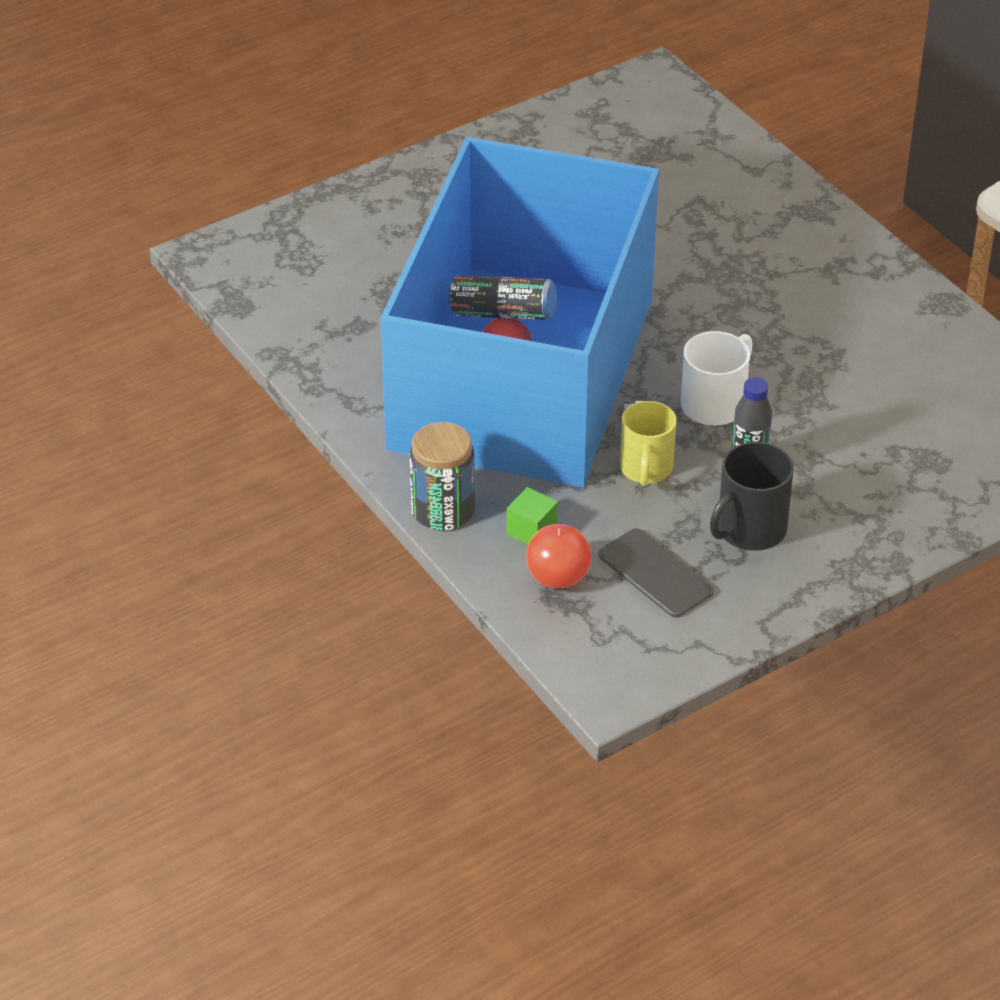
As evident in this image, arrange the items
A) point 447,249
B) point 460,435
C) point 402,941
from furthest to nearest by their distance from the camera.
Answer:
point 402,941, point 447,249, point 460,435

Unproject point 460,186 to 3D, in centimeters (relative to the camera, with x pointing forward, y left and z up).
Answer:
(349.1, 5.2, 41.1)

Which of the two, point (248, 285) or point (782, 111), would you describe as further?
point (782, 111)

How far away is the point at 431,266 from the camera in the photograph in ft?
11.209

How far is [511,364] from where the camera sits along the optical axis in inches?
127.31

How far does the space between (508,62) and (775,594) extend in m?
2.283

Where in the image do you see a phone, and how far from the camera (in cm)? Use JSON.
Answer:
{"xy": [656, 572], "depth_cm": 322.7}

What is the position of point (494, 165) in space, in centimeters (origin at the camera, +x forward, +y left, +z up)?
(351.2, 0.7, 44.1)

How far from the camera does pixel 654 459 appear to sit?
130.79 inches

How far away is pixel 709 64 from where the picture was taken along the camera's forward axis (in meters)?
5.248

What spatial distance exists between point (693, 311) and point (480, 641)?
788 millimetres

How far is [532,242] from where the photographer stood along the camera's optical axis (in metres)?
3.585

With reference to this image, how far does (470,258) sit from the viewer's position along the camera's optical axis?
3631 mm

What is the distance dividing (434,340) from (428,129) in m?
1.924

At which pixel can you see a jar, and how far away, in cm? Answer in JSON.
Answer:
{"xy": [442, 476], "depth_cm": 321.8}

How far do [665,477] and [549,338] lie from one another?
301 millimetres

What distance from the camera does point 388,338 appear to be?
3.259 m

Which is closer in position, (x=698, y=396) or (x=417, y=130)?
(x=698, y=396)

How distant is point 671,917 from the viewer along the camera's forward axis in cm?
376.8
